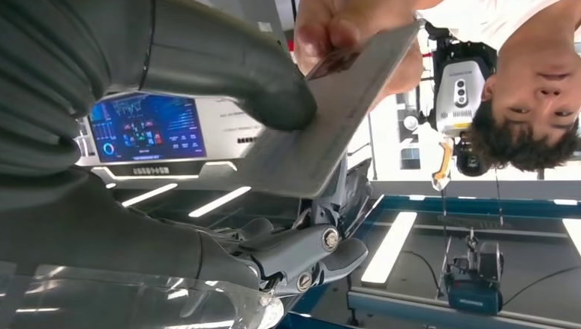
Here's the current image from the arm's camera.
Compute the depth of pixel 211,158 in camera coordinates. (Unit: m) Number only.

6.99

How far away does pixel 209,170 sit from the point where this was shot (m)? Number only.

7.08

Find the distance between pixel 440,111 and the camera. (Unit: m) Number only.

1.80

